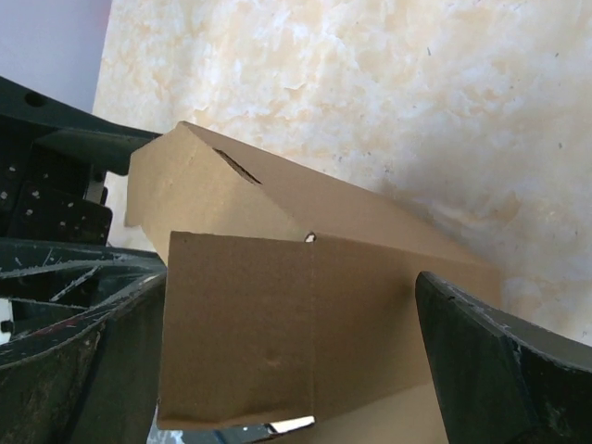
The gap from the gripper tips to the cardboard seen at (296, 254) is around 43 millimeters.
